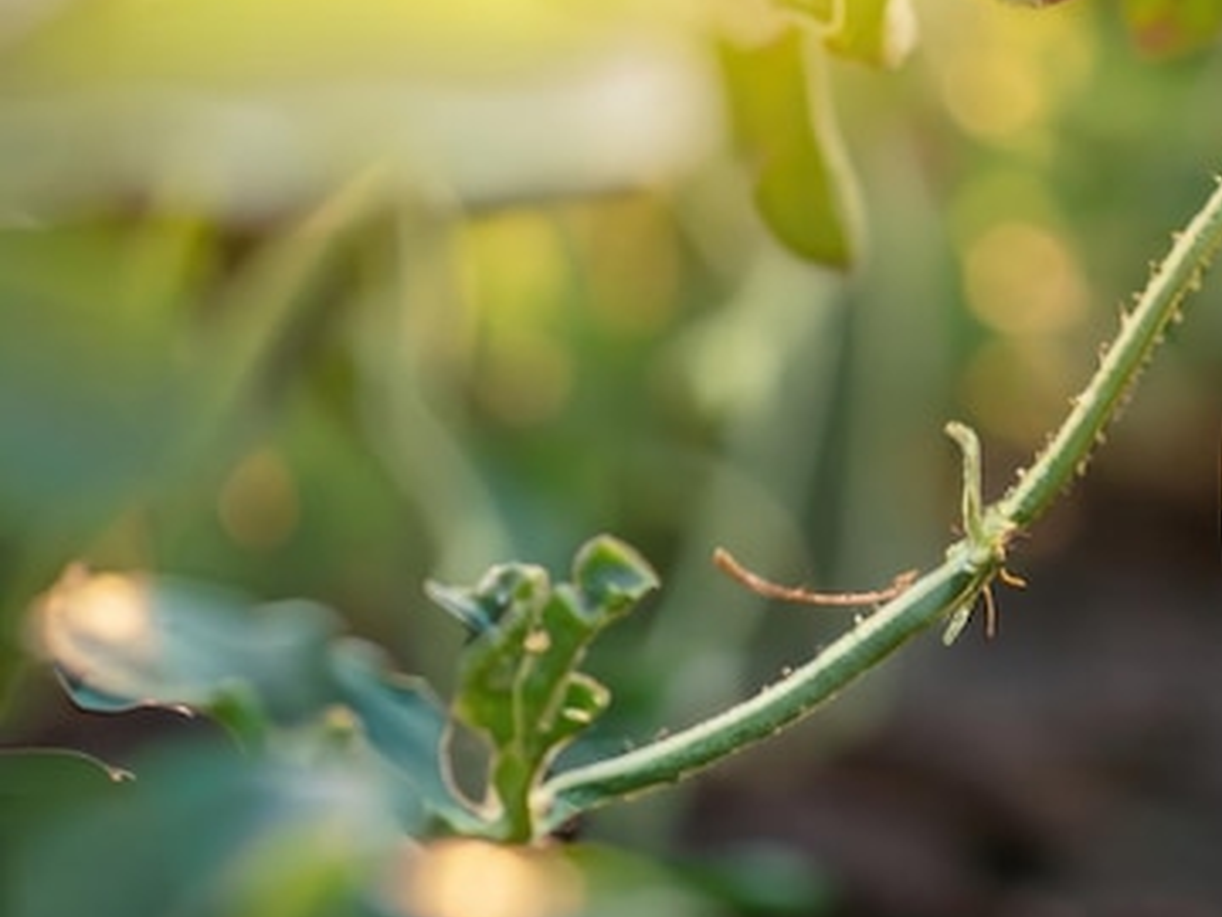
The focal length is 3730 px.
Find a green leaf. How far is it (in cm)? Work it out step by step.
Pixel: (239, 670)
Edges: (35, 606), (442, 738)
Span in pixels = sqrt((442 - 35)**2 + (738 - 606)**2) = 428 px
Actual span ~ 7.2 cm
Distance = focal length * actual span / span in pixels = 3730 * 7.2 / 428 = 62.7 cm
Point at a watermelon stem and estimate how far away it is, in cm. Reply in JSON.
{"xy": [1043, 470], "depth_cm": 54.6}
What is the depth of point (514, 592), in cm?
56.2
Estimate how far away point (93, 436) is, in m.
0.461
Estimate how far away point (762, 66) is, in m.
0.689
